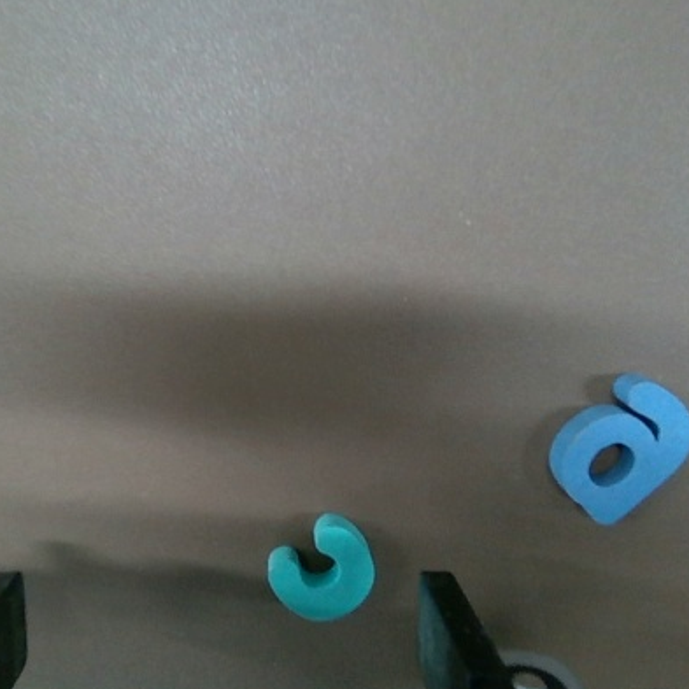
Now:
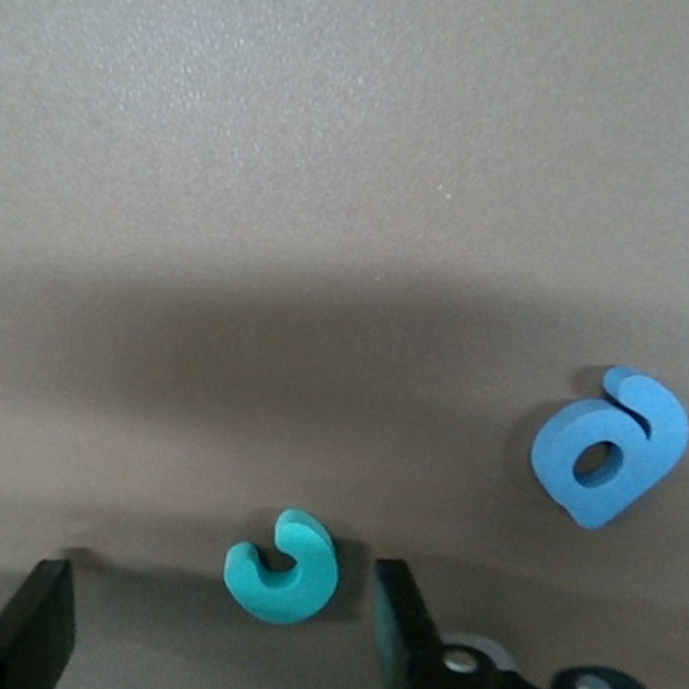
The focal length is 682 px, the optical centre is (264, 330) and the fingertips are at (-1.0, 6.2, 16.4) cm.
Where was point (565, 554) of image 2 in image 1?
[583, 549]
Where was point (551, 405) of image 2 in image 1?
[566, 412]
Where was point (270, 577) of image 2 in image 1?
[310, 577]
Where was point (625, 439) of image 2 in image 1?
[635, 441]
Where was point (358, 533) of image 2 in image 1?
[388, 533]
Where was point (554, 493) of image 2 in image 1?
[572, 492]
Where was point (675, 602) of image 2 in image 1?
[686, 591]
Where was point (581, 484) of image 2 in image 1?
[596, 484]
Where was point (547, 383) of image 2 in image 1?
[562, 391]
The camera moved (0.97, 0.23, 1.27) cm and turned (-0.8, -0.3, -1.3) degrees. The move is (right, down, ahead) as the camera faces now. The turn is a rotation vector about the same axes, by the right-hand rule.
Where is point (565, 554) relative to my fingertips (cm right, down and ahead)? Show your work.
Match in image 1: (583, 549)
Lens distortion: small, but the parallax is too slight for a reliable depth
Depth by eye ≈ 15.9 cm
Right of the camera = (x − centre x) × depth / focal length = (565 − 264) × 15.9 / 682 = 7.0 cm
Down from the camera = (y − centre y) × depth / focal length = (554 − 330) × 15.9 / 682 = 5.2 cm
Offset = (right, down, depth) − fingertips = (7.0, 5.2, 15.9) − (-1.0, 6.2, 16.4) = (8.0, -1.0, -0.5) cm
Between the fingers? no
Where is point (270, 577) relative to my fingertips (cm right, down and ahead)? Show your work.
Match in image 1: (310, 577)
Lens distortion: small
Corrected for the turn = (310, 577) rotated by (0.8, 0.3, 1.3) degrees = (308, 567)
Shift in x = 308 − 270 = 38 px
Pixels from centre = 308 − 264 = 44 px
Depth = (focal length × move right − pixels from centre × move ahead) / shift = (682 × 0.97 − 44 × 1.27) / 38 = (661.54 − 55.88) / 38 = 605.66 / 38 = 15.9 cm
Right of the camera = (x − centre x) × depth / focal length = (270 − 264) × 15.9 / 682 = 0.1 cm
Down from the camera = (y − centre y) × depth / focal length = (577 − 330) × 15.9 / 682 = 5.8 cm
Offset = (right, down, depth) − fingertips = (0.1, 5.8, 15.9) − (-1.0, 6.2, 16.4) = (1.1, -0.4, -0.5) cm
Between the fingers? yes
